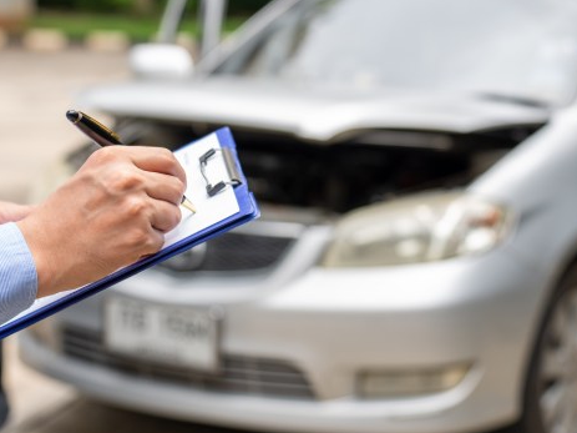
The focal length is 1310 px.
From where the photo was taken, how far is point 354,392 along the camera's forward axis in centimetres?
369

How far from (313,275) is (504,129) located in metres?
0.79

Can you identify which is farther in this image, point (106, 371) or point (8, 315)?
point (106, 371)

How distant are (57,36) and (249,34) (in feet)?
49.4

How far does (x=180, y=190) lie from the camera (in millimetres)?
1352

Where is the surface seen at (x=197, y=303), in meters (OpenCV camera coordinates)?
(-0.26, 0.25, 3.76)

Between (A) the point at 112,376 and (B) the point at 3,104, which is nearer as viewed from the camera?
(A) the point at 112,376

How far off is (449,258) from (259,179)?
1.03 metres

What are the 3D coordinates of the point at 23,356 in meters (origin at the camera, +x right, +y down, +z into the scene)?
(-0.87, 0.46, 4.34)

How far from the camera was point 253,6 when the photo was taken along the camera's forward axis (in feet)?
90.5

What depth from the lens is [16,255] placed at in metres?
1.28

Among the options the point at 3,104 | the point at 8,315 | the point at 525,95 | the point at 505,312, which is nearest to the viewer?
the point at 8,315

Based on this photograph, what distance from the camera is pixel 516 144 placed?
160 inches

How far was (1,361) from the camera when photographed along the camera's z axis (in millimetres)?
3777

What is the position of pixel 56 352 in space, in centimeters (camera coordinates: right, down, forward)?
(-74, 43, 420)

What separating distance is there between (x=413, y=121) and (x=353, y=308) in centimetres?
58

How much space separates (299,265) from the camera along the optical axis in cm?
374

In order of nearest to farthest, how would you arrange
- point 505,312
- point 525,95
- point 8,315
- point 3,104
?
point 8,315 < point 505,312 < point 525,95 < point 3,104

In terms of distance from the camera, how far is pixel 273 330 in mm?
3680

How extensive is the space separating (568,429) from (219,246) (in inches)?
48.4

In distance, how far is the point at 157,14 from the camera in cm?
2464

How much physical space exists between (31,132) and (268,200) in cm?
696

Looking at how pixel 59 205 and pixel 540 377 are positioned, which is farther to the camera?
pixel 540 377
